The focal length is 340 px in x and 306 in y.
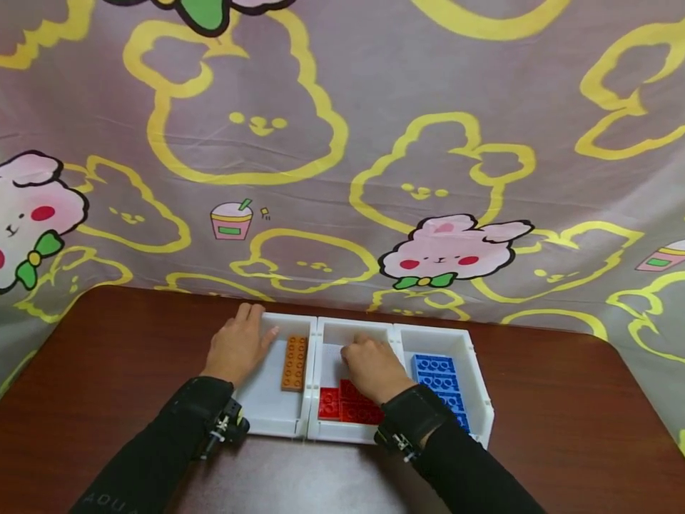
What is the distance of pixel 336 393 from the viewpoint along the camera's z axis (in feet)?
1.68

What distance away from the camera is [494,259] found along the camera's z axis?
1.781ft

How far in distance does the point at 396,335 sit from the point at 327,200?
0.26 meters

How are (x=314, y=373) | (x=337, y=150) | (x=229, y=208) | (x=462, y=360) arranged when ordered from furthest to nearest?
1. (x=462, y=360)
2. (x=314, y=373)
3. (x=229, y=208)
4. (x=337, y=150)

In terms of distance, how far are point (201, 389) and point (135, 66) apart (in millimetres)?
363

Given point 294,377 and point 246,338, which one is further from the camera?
point 294,377

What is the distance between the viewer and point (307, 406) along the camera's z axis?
0.45 metres

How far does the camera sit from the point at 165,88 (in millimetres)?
297

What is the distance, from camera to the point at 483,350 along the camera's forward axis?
641mm

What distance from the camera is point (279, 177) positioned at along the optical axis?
1.290 feet

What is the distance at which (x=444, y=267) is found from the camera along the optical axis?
1.812 ft

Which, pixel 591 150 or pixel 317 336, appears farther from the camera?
pixel 317 336

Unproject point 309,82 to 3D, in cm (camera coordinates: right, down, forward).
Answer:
(-2.9, -17.2, 30.3)

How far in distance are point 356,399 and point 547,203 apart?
0.38m

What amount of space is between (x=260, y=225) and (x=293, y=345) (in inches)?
9.19

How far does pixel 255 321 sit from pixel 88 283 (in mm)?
358

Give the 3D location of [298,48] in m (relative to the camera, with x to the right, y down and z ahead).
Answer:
(-0.037, -0.193, 0.283)

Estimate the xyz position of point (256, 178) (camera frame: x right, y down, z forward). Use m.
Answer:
(-0.101, -0.103, 0.394)

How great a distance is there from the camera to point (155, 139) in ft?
1.10

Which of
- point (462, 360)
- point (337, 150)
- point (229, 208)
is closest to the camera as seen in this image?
point (337, 150)

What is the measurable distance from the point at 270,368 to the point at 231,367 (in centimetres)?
13.5

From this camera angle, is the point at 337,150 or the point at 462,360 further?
the point at 462,360

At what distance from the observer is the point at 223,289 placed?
0.61 meters
